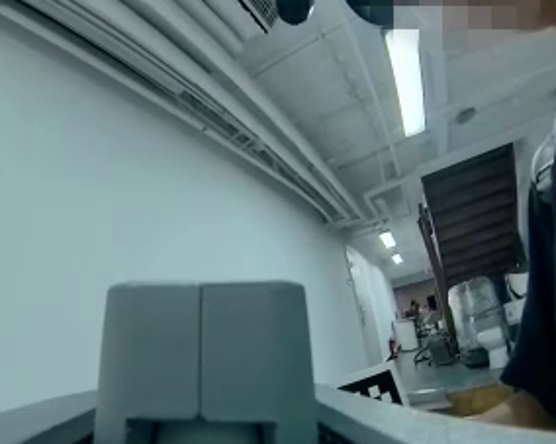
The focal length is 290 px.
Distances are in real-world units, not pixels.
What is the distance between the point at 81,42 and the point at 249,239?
153.7 cm

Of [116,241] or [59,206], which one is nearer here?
[59,206]

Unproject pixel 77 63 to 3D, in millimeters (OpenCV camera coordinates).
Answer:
(-927, -796, 1127)

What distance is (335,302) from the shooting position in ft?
10.48

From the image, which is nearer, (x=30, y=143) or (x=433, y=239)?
(x=30, y=143)

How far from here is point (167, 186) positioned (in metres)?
1.43

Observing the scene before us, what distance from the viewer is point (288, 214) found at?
280.2 centimetres

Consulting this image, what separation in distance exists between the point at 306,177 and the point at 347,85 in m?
0.84

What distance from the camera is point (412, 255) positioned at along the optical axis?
525.8 cm

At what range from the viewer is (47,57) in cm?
98.0

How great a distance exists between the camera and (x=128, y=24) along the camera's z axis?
1063 mm

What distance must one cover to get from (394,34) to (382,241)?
12.486ft

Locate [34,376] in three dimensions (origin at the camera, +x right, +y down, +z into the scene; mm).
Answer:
(-676, 451, 598)

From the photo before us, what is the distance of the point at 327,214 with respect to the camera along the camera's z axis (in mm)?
3588

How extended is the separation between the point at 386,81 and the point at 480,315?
112.25 inches

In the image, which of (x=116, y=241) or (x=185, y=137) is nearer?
(x=116, y=241)

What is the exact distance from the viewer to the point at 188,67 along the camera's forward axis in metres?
1.38

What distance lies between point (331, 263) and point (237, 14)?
2.82 meters

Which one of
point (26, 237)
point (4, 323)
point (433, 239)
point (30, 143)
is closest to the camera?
point (4, 323)

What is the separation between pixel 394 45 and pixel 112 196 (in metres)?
1.66

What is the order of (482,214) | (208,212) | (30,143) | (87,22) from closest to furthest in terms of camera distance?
(30,143)
(87,22)
(208,212)
(482,214)

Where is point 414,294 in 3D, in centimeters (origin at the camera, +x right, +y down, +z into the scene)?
(254.9, 130.2, 537.1)

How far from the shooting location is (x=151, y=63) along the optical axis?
1.37 metres
